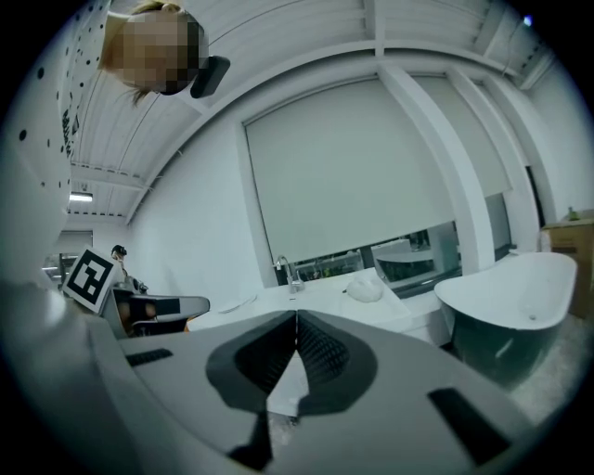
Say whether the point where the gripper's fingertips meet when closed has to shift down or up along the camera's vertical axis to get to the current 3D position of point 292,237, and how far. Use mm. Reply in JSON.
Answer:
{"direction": "up", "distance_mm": 80}

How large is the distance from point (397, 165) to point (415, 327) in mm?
1103

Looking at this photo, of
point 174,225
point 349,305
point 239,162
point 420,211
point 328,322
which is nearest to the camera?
point 328,322

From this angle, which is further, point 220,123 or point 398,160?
point 220,123

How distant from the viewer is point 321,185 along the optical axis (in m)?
0.966

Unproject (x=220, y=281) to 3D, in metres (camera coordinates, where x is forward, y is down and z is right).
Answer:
(1.027, 0.331, -0.631)

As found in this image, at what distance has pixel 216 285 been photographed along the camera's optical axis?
1.042 m

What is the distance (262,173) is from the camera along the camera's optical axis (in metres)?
1.101

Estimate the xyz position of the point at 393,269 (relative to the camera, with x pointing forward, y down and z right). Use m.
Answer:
(1.407, 0.329, 1.090)

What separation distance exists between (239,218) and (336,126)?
1043 mm

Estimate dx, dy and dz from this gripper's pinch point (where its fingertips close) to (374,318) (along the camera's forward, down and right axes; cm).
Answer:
(23.8, 17.1, 22.5)

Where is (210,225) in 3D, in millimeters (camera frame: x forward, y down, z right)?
(1050, -123, -732)

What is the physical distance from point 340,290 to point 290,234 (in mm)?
547

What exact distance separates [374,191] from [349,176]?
20.3cm

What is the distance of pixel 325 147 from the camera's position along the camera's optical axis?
94.8cm

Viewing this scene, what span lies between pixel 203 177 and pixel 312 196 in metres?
1.011

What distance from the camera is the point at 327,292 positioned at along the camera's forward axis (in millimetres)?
706

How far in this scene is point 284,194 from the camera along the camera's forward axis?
104.8cm

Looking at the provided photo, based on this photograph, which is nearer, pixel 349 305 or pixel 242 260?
pixel 349 305

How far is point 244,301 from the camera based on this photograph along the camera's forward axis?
814 mm

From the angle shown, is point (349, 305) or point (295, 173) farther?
point (295, 173)

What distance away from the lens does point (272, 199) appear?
1.078 metres

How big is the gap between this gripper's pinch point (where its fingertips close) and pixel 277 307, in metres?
0.670

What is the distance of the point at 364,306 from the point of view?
455 mm

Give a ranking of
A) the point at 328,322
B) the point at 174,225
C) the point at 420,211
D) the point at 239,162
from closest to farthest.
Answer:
the point at 328,322 → the point at 420,211 → the point at 239,162 → the point at 174,225

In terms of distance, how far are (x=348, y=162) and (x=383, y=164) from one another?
25.5 centimetres

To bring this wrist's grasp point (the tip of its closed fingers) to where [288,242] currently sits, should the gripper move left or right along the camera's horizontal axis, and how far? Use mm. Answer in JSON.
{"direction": "left", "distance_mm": 70}
